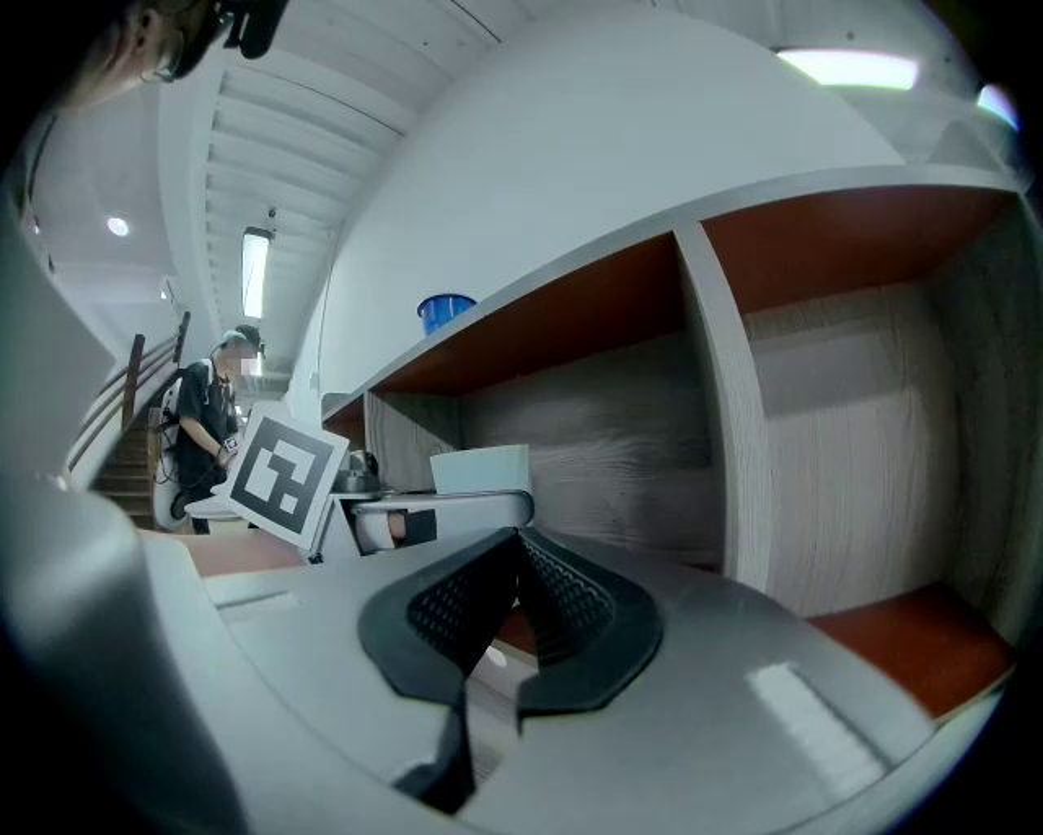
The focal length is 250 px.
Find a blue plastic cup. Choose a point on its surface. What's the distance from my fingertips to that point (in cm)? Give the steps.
Where the fingertips would meet: pixel (506, 527), depth: about 10.7 cm
Blue plastic cup: pixel (444, 310), depth: about 24.2 cm
Ahead = object depth - fingertip depth = 24.2 - 10.7 = 13.5 cm
Right of the fingertips: about -7.5 cm
Down from the fingertips: about -15.9 cm
Distance = sqrt(ahead^2 + right^2 + down^2) = sqrt(13.5^2 + (-7.5)^2 + (-15.9)^2) = 22.2 cm
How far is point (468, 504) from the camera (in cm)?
13.7
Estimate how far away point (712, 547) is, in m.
0.161
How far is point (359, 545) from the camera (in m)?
0.117
